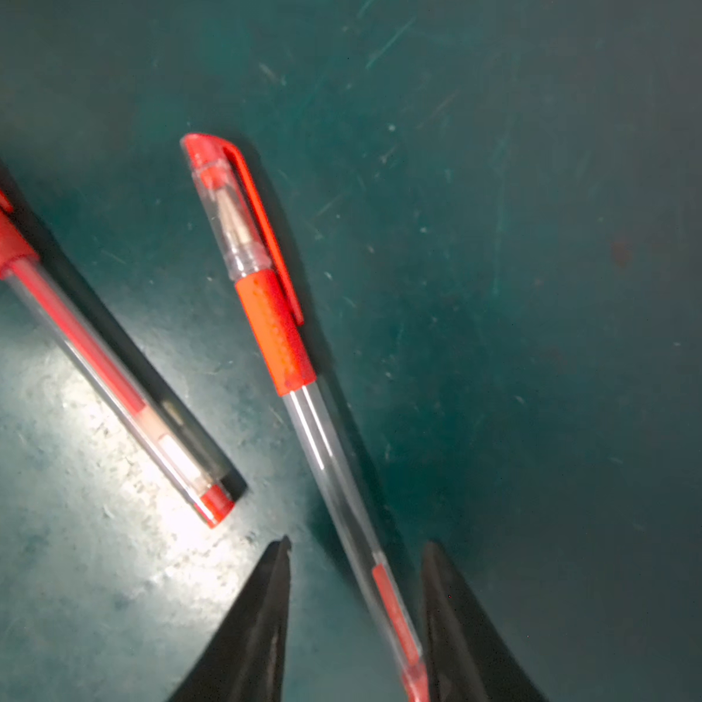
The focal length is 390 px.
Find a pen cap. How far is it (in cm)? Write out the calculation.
Position in the image: (214, 179)
Opposite edges: (199, 134), (252, 274)
Span in pixels = √((252 - 199)² + (274 - 134)²) = 150 px
Actual span ≈ 3.7 cm
Depth = focal length × actual span / span in pixels = 390 × 3.7 / 150 = 9.6 cm
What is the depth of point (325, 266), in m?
0.11
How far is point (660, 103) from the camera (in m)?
0.10
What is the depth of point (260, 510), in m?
0.11
